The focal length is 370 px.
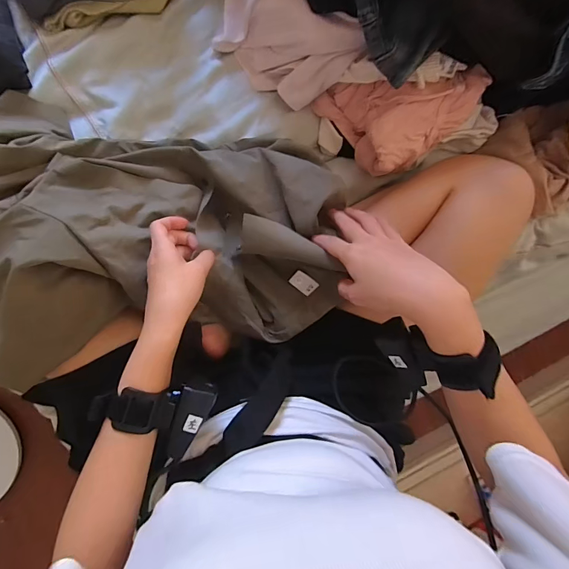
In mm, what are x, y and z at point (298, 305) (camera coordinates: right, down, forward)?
(15, 25, 462)

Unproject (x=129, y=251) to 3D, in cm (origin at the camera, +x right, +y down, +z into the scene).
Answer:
(-16.2, -3.5, 36.5)

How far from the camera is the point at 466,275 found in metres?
0.464

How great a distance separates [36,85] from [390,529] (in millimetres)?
516

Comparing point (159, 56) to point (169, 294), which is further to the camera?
point (159, 56)

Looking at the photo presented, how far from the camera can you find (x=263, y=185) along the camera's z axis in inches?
16.72

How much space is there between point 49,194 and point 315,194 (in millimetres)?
275

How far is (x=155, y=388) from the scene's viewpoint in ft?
1.048

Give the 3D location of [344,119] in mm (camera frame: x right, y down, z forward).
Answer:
(77, -218, 476)

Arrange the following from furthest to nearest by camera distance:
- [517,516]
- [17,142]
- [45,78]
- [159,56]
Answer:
[159,56] → [45,78] → [17,142] → [517,516]

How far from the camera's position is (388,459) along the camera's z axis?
0.448m

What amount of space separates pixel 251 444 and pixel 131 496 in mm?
114

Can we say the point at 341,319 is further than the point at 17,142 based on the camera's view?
Yes

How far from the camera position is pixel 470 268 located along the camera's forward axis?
471 mm

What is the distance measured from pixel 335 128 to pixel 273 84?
9.9 cm

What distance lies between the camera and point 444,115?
0.440 meters

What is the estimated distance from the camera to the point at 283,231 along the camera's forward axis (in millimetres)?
408

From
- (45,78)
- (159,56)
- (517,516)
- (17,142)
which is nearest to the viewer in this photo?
(517,516)

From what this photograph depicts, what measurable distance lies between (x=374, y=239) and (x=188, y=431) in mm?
254

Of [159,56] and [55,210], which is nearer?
[55,210]

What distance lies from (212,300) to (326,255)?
0.496ft

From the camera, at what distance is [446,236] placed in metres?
0.449

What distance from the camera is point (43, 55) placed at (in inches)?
15.06
